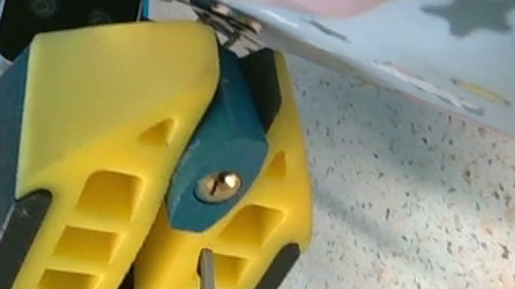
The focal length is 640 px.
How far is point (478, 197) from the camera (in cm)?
18.7
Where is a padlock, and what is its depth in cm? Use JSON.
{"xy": [221, 146], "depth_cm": 10.3}
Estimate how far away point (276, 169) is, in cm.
11.6
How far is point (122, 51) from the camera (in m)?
0.112
